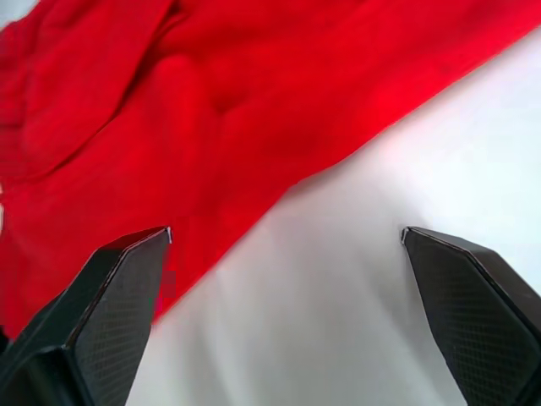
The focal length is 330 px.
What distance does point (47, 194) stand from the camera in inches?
6.78

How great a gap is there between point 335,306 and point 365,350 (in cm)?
1.6

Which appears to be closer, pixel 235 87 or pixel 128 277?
pixel 128 277

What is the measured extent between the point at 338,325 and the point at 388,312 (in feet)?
0.057

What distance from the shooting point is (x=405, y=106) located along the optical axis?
0.355 feet

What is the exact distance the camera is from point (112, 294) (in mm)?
64

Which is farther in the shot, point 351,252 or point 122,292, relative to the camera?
point 351,252

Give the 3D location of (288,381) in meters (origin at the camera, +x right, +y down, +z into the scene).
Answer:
(0.006, 0.064, 0.116)

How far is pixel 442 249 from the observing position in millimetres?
80

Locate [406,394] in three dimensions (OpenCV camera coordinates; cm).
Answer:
(3.9, 5.6, 9.4)

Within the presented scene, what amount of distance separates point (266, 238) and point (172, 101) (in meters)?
0.073

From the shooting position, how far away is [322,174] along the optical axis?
0.120 meters

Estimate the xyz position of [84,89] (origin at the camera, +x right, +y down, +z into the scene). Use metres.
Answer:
(-0.099, -0.059, 0.173)

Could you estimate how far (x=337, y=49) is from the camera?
0.122 m

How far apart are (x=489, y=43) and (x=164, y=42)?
132 mm

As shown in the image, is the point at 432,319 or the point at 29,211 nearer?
the point at 432,319

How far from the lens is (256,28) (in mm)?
137

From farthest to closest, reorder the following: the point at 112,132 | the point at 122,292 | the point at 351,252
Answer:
the point at 112,132
the point at 351,252
the point at 122,292

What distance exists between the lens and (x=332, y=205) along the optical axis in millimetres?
117

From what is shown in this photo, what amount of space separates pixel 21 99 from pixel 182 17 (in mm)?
128

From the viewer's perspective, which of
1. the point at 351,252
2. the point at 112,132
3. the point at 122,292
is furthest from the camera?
the point at 112,132

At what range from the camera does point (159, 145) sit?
0.148m

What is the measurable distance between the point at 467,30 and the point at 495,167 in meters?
0.044
